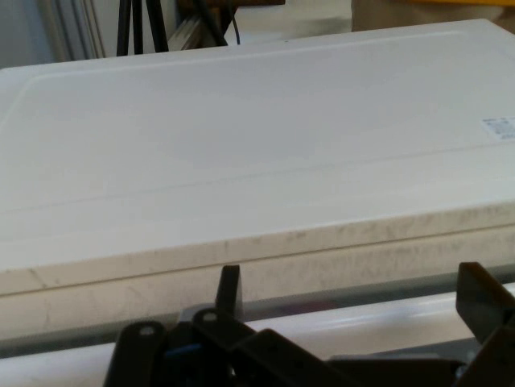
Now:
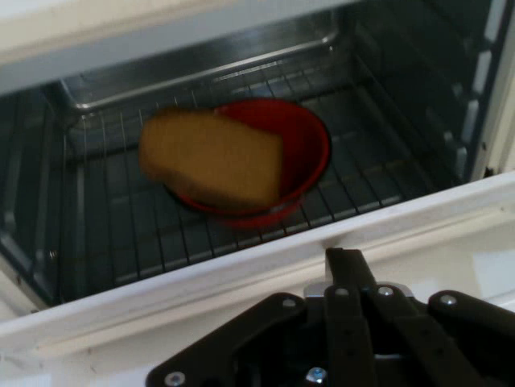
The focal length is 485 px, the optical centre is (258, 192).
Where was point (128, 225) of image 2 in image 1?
out of view
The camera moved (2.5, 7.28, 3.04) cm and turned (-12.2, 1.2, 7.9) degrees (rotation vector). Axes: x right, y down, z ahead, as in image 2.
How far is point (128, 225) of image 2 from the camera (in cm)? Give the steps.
Same point in image 1: out of view, so can't triangulate
Estimated depth ≈ 43.6 cm
